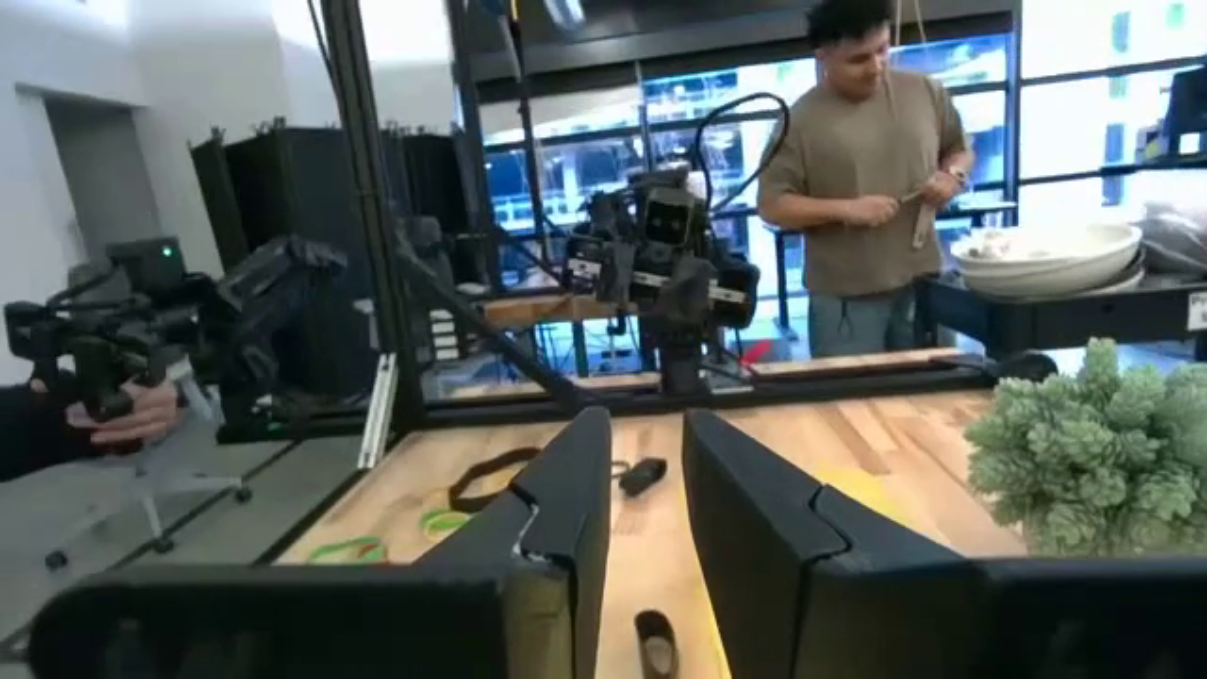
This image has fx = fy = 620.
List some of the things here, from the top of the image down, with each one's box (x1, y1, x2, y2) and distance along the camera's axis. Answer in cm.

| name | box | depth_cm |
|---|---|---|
| white bowl | [952, 224, 1143, 275] | 118.9 |
| white bowl | [962, 226, 1141, 298] | 113.9 |
| green artificial plant | [966, 340, 1207, 556] | 32.0 |
| small black object | [996, 351, 1058, 381] | 70.5 |
| small black object | [619, 458, 668, 498] | 58.4 |

